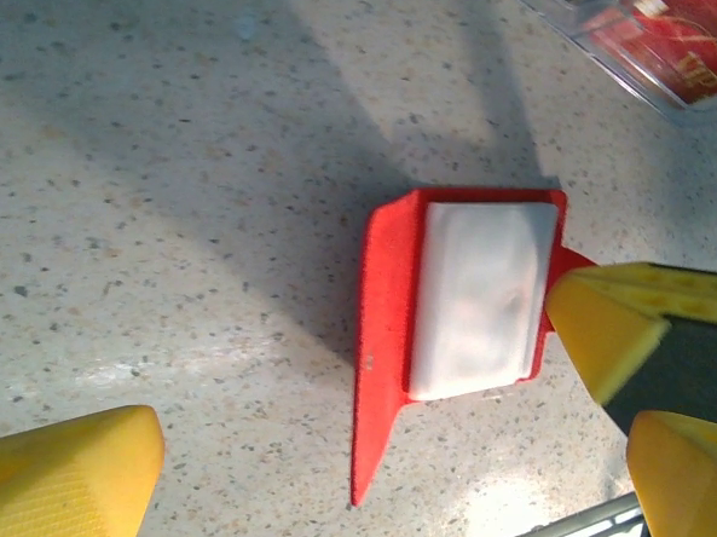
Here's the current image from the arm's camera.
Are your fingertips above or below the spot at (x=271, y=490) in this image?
Above.
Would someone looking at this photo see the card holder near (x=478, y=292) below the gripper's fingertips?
No.
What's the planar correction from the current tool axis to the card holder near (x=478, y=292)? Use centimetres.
4.0 centimetres to the right and 4.3 centimetres down.
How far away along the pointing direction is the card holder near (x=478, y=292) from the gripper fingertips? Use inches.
5.0 inches.
